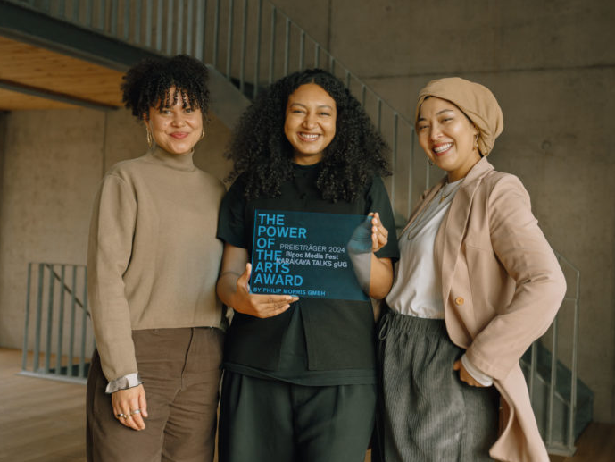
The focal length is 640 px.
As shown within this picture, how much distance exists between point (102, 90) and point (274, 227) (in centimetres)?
534

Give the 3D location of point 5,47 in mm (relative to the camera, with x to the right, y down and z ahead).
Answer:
(-2234, -1355, 4762)

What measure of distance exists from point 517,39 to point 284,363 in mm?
4653

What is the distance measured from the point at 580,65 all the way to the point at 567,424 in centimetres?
286

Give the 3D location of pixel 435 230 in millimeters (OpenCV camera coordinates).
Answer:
(363, -3, 1817)

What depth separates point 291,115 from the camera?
1.83m

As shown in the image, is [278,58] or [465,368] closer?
[465,368]

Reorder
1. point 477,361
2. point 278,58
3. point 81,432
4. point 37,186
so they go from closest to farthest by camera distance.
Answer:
point 477,361
point 81,432
point 278,58
point 37,186

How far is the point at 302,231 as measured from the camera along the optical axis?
5.44 feet

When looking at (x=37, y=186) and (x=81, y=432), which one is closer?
(x=81, y=432)

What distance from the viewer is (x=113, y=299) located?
1.76 m

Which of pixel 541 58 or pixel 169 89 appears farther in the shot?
pixel 541 58

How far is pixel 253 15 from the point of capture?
6.59 meters

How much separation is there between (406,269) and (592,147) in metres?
4.06

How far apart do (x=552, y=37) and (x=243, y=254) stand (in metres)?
4.47

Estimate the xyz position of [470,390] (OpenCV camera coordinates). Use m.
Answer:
(0.44, 0.43, 1.72)

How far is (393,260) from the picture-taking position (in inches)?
74.9

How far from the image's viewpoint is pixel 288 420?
69.1 inches

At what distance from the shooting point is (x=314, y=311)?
176 centimetres

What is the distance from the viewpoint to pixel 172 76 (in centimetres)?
192

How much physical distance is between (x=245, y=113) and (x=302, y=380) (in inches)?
32.6

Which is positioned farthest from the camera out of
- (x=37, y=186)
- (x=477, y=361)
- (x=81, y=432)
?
(x=37, y=186)

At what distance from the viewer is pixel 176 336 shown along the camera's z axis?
1.87 metres
